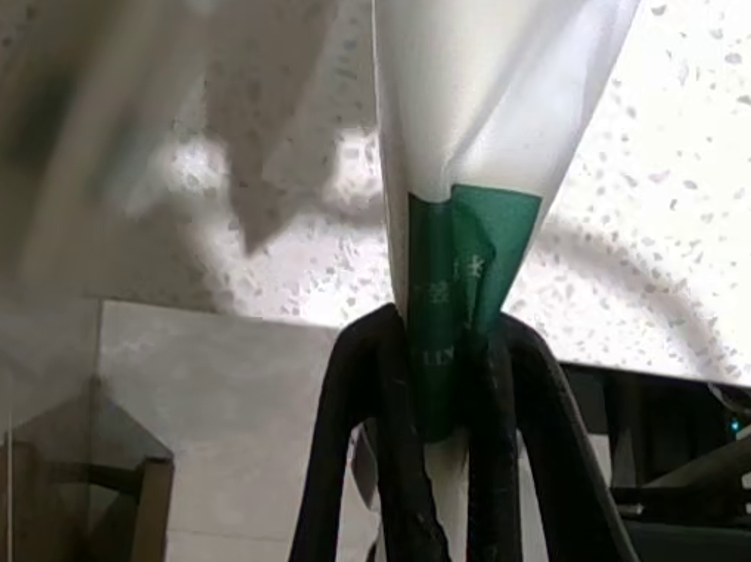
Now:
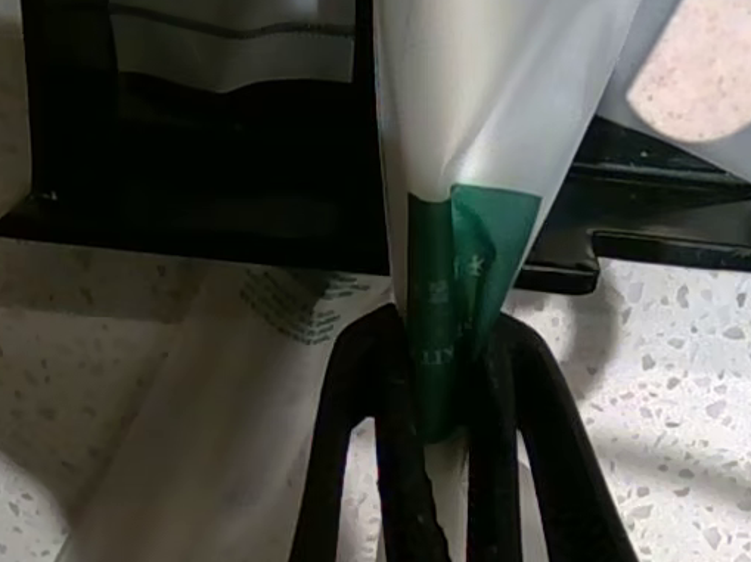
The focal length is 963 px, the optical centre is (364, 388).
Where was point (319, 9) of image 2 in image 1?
out of view
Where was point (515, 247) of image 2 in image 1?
on the gripper
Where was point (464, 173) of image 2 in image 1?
moved
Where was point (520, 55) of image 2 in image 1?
moved
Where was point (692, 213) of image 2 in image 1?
out of view
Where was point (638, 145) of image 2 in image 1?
out of view
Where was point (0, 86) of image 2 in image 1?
out of view
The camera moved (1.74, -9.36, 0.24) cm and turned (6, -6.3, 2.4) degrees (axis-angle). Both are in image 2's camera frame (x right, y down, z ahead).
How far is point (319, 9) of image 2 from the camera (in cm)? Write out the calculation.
Same point in image 1: out of view, so can't triangulate
Depth by eye ≈ 15.0 cm
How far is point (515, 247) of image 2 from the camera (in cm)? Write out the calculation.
Same point in image 1: it moves with the camera, so can't triangulate
Depth by eye ≈ 11.4 cm
